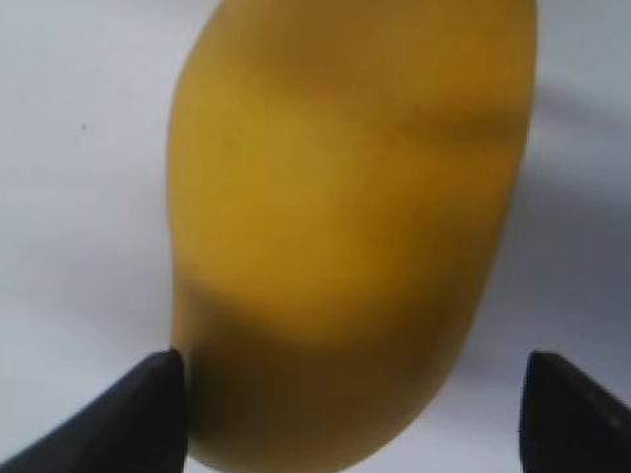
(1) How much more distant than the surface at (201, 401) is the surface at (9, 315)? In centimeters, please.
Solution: 5.4
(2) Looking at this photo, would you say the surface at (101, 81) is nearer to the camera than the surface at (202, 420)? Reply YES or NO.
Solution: NO
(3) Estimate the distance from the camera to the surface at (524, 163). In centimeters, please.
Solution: 14.9
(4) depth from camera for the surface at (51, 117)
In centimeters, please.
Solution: 15.6
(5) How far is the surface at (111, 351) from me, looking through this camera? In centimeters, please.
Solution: 17.2
